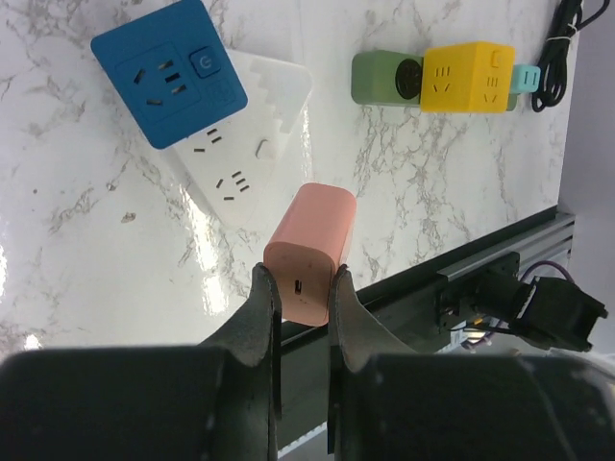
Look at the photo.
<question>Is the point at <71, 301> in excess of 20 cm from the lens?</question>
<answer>yes</answer>
